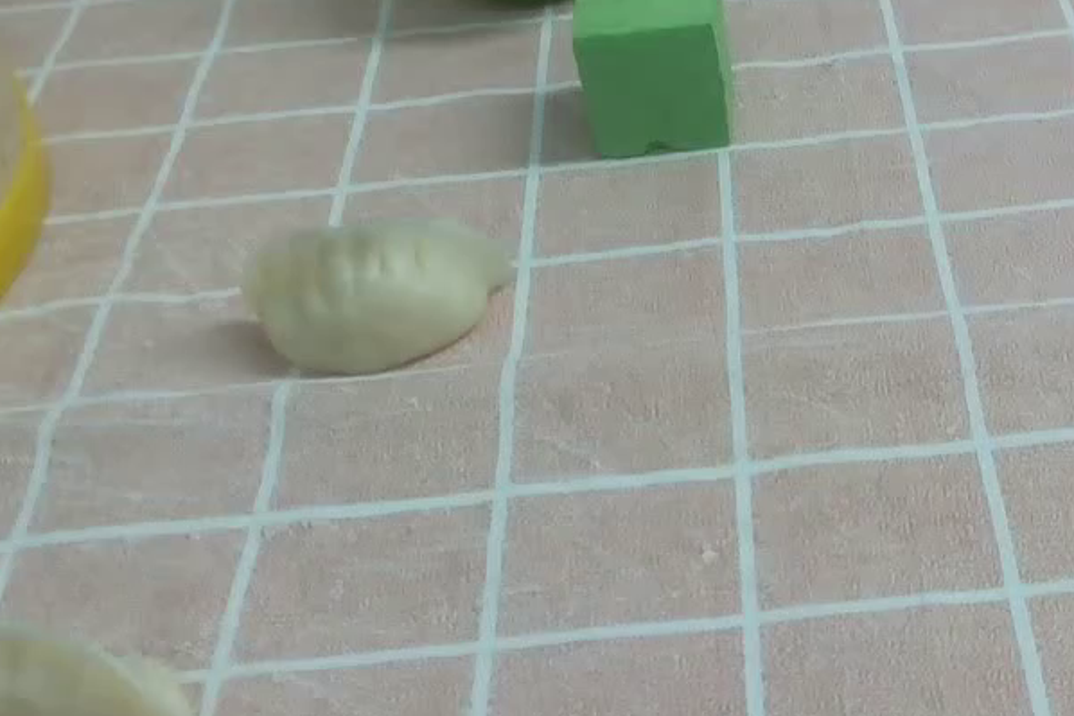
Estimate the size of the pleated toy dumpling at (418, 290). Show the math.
True size: about 5.7 cm
Opposite edges: (253, 314), (511, 277)
Apparent size = sqrt((511 - 253)^2 + (314 - 277)^2) = 261 px
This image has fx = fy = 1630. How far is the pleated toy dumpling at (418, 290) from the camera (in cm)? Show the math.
Distance from the camera = focal length * true size / apparent size = 1630 * 5.7 / 261 = 35.6 cm
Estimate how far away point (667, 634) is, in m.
0.29
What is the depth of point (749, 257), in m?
0.38
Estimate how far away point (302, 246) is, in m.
0.35
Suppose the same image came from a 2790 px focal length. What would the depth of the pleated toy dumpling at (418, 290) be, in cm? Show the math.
Distance from the camera = focal length * true size / apparent size = 2790 * 5.7 / 261 = 60.9 cm
